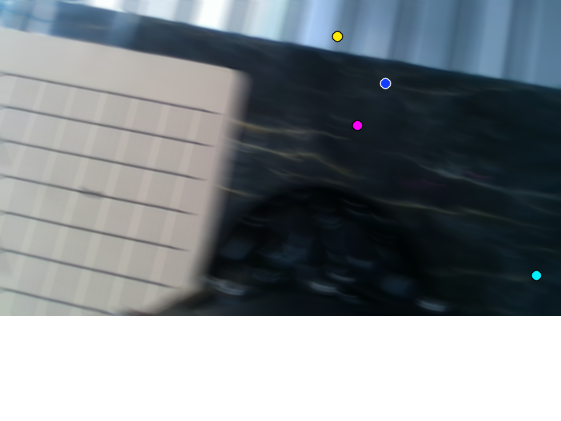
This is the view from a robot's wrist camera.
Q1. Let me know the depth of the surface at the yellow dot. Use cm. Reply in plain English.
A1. The surface at the yellow dot appears at a camera distance of 34.1 cm.

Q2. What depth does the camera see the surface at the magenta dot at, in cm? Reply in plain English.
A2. The surface at the magenta dot is at a depth of 32.6 cm.

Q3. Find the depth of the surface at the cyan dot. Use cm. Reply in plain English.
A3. From where the picture was taken, the surface at the cyan dot is about 30.2 cm away.

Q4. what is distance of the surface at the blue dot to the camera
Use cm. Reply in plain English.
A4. From where the picture was taken, the surface at the blue dot is about 33.0 cm away.

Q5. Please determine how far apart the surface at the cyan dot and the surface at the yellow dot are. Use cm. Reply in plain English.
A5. Taking depth into account, the surface at the cyan dot and the surface at the yellow dot are 20.6 cm apart.

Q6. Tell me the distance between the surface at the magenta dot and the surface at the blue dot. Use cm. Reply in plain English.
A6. A string stretched from the surface at the magenta dot to the surface at the blue dot would measure 3.7 cm.

